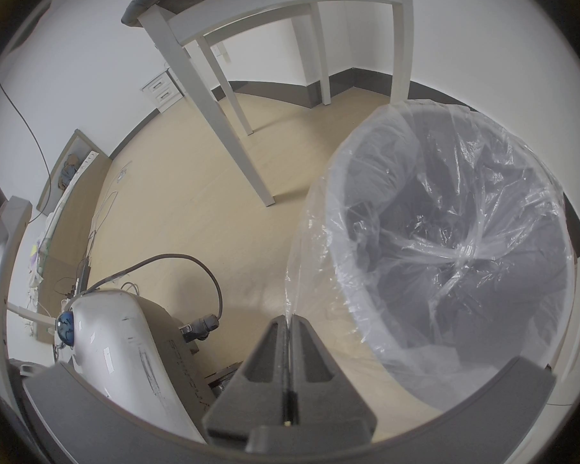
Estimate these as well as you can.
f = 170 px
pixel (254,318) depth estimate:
29.6 cm.
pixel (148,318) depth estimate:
12.4 cm.
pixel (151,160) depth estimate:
81.5 cm.
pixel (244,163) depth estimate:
28.0 cm.
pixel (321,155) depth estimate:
43.3 cm.
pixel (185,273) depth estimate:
38.3 cm.
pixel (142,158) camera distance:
91.5 cm.
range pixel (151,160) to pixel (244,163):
103.1 cm.
